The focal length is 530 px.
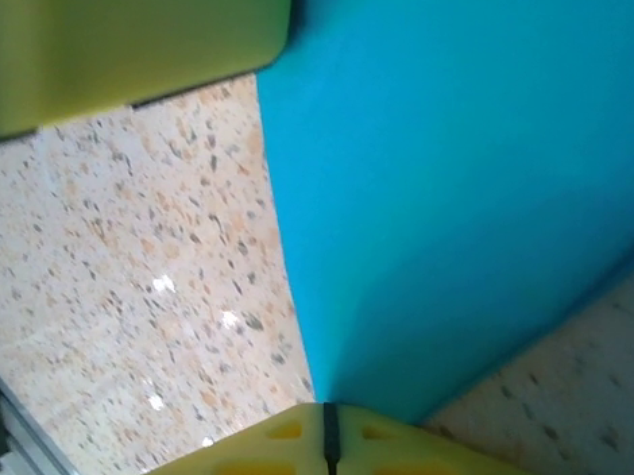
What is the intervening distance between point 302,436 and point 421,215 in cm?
3.6

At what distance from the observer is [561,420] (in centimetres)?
6.7

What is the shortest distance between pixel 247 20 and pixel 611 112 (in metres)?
0.041

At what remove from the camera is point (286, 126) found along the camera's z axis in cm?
8.0

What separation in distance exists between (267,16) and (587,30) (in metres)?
0.036

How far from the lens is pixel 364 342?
3.31 inches

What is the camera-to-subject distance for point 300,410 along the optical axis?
3.35 inches

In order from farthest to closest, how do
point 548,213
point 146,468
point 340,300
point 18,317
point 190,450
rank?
point 18,317
point 146,468
point 190,450
point 340,300
point 548,213

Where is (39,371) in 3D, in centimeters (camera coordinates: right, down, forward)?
(-10.5, 5.1, 20.0)

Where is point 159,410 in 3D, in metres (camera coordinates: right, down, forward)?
(-0.042, 0.047, 0.143)

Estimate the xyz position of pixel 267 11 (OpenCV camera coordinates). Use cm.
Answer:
(-0.6, -2.8, 6.5)

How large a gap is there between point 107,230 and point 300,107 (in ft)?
0.240

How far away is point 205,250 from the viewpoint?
0.105 m

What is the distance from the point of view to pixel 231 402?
0.117m

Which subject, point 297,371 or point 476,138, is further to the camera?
point 297,371

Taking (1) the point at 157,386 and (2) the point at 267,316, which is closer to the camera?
(2) the point at 267,316

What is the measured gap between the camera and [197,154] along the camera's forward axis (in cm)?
9.7

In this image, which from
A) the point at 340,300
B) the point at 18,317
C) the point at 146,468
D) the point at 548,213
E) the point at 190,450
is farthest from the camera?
the point at 18,317

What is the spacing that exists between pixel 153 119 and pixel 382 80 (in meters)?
0.053

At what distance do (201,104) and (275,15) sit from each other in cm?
2.9

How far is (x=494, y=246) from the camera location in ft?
0.213

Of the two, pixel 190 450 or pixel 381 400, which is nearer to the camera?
pixel 381 400

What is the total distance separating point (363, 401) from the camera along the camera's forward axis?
88mm
